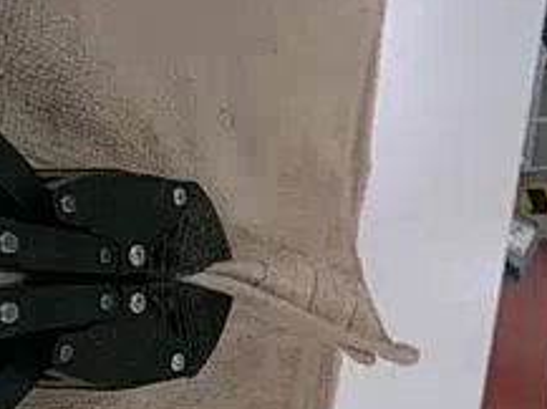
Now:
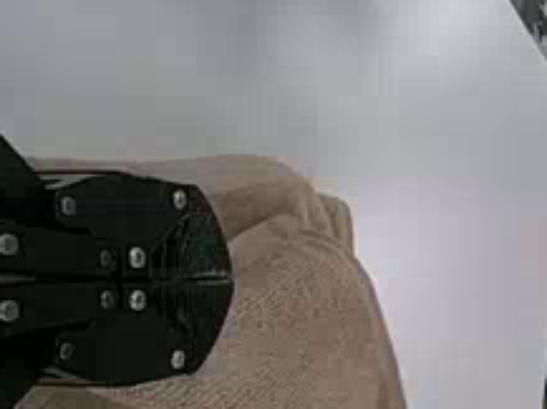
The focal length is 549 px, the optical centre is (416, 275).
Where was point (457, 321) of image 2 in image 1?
[446, 17]
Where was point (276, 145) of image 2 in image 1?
out of view
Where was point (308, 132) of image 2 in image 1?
out of view
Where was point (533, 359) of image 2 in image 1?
[519, 77]
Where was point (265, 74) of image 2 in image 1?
out of view
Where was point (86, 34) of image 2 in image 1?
out of view
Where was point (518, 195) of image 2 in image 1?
out of view
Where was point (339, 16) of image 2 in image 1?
out of view
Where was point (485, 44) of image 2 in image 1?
out of view
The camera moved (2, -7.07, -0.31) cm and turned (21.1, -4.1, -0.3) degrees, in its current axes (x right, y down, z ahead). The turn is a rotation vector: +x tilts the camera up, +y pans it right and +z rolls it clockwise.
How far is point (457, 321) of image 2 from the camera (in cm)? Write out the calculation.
In image 1: (446, 17)
Lens distortion: small
Corrected for the turn = (446, 17) rotated by (-21.1, 4.1, 0.3) degrees = (482, 235)
Disparity in y = 235 - 321 = -86 px
Pixels from centre = 235 - 275 = -40 px
Depth = (focal length * move down - pixels from centre * move ahead) / disparity = (549 * (-7.07) - (-40) * (-0.31)) / (-86) = (-3881.43 - 12.4) / (-86) = -3893.83 / (-86) = 45.3 cm
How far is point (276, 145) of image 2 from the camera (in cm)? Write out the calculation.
In image 1: out of view, so can't triangulate
Depth ~ 33.0 cm
